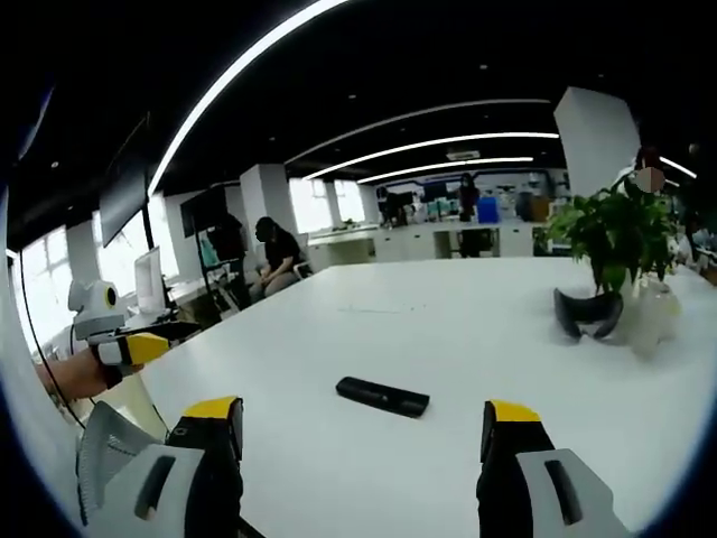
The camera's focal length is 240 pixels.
The surface at column 318, row 290 and the surface at column 413, row 474: distance, in mm? Digits only. 827
The surface at column 398, row 447 or the surface at column 282, row 351: which one is nearer the camera? surface at column 398, row 447
How far does the surface at column 373, row 368 sit from the surface at column 282, row 351, in mm? Digits only. 237
